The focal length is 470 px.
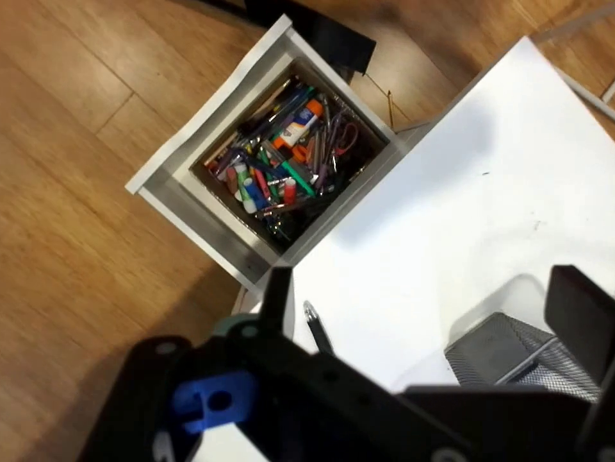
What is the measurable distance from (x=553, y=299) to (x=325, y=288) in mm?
281

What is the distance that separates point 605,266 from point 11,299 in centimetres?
122.8

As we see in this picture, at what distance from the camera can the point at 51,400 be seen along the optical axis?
1.198 m

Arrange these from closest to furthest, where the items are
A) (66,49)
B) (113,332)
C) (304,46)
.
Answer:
1. (304,46)
2. (66,49)
3. (113,332)

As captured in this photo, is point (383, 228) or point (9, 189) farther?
point (9, 189)

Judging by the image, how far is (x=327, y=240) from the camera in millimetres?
419

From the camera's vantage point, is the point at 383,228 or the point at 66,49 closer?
the point at 383,228

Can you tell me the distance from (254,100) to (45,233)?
0.705 m

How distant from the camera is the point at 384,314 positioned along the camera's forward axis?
43.0 centimetres

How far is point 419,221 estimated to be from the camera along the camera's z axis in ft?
1.374

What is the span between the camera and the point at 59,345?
1176 millimetres

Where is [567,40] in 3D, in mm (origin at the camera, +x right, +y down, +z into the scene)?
(633, -465, 1118)

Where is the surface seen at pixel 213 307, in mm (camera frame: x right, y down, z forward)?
(-231, 187, 1167)

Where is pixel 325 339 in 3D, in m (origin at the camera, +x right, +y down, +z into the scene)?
(0.016, 0.099, 0.426)

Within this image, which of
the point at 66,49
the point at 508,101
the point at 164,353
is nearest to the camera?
the point at 164,353

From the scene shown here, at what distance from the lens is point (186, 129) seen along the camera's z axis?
669 millimetres

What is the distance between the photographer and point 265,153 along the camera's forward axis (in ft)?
2.378

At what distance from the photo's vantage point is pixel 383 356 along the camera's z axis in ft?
1.431

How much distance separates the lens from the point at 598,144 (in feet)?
1.363

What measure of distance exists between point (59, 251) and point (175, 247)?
268mm

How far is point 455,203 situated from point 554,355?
148 millimetres

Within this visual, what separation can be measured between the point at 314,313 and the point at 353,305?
0.120ft
